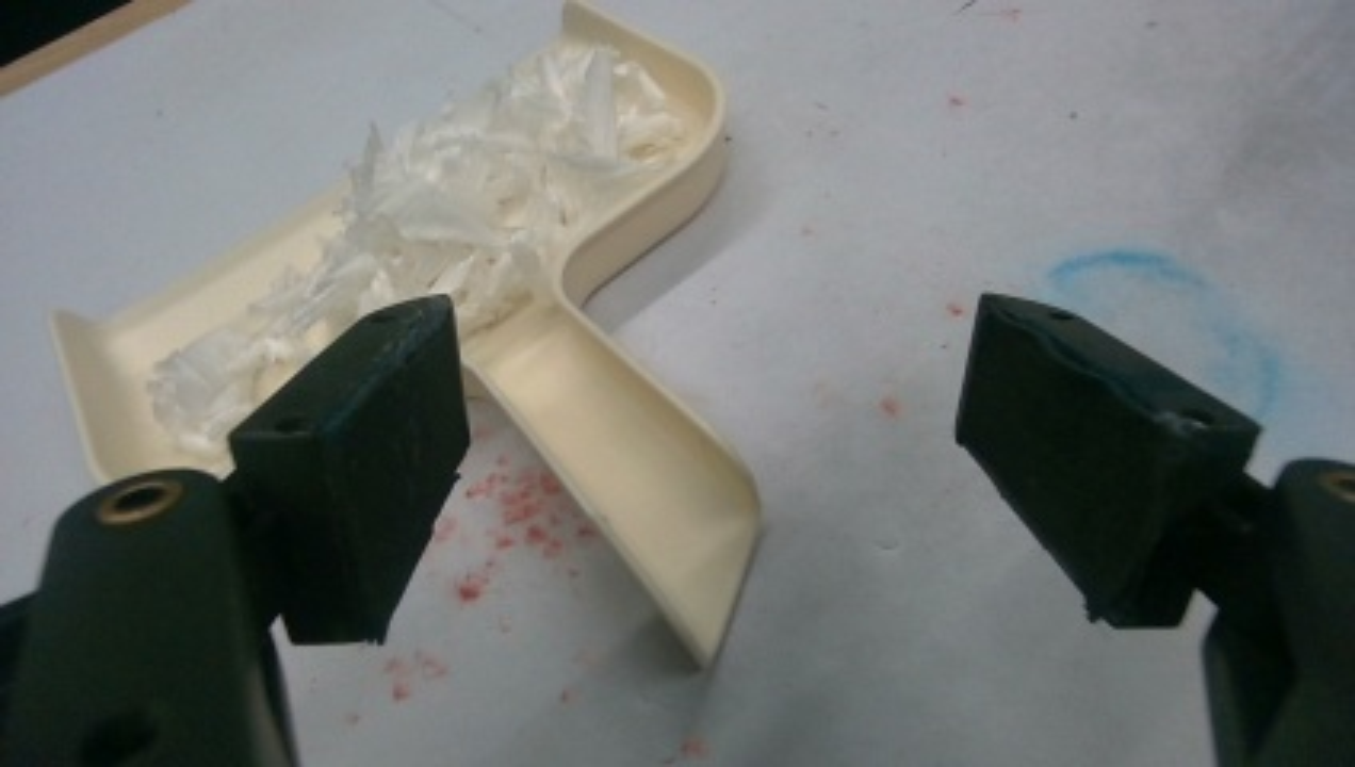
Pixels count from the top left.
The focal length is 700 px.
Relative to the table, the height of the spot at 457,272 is 19 mm.
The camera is 131 mm above the table.
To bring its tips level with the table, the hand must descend 43 mm.
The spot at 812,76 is 0 mm above the table.
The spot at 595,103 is 25 mm above the table.
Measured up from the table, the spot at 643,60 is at 16 mm.
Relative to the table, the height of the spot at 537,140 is 23 mm.
